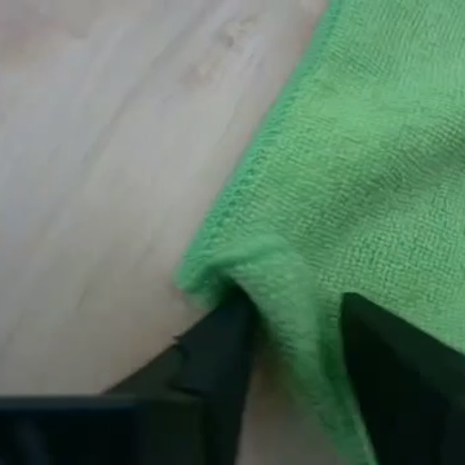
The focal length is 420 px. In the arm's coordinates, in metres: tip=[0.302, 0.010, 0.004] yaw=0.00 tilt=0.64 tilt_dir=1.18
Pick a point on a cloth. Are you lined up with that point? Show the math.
Cloth: pixel (286, 304)
Spot straight below the gripper: (296, 309)
Error right in the picture ≈ -0.006 m
Error up in the picture ≈ 0.000 m
Picture right, in the arm's axes = (cos(yaw), sin(yaw)) = (cos(0.00), sin(0.00)) = (1.000, 0.000)
Picture up, in the arm's axes = (-sin(yaw), cos(yaw)) = (0.000, 1.000)
Move = error right × picture right + error up × picture up = -0.006 × (1.000, 0.000) + 0.000 × (0.000, 1.000) = (-0.006, 0.000) m
New position = tip + move = (0.302, 0.010) + (-0.006, 0.000) = (0.296, 0.010) m
Distance to move = √((-0.006)² + 0.000²) = 0.006 m
Lined up (within 0.02 m)? 0.006 < 0.02, so yes
